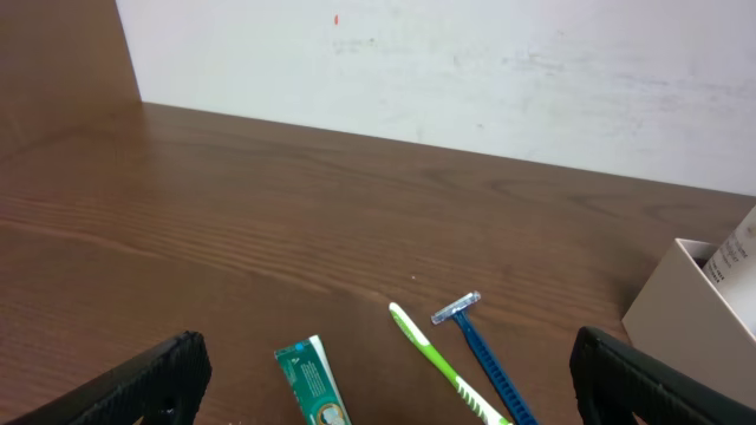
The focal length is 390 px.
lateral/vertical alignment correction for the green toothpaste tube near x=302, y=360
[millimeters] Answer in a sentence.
The in-plane displacement between the gripper axis and the green toothpaste tube near x=302, y=360 amounts to 53 millimetres to the left and 135 millimetres down.
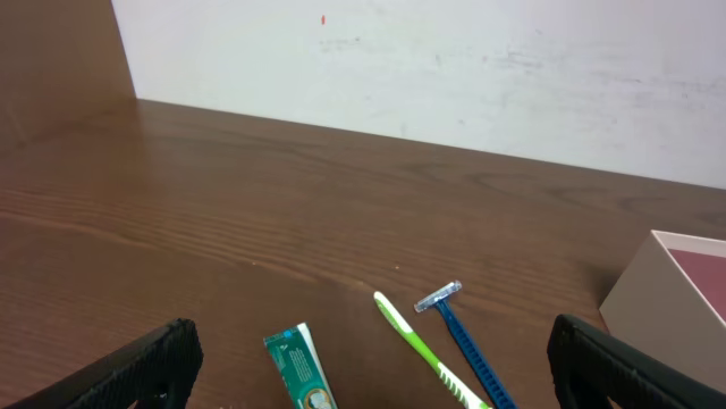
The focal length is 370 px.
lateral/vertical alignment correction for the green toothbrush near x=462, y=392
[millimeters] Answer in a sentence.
The in-plane displacement between the gripper axis and the green toothbrush near x=462, y=392 amounts to 65 millimetres to the right and 148 millimetres down.
